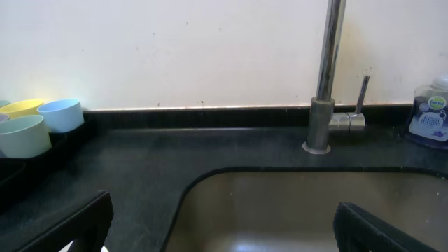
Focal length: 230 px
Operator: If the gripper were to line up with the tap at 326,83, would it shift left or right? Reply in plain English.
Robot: Right!
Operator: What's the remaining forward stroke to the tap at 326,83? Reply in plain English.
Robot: Approx. 11.6 in.
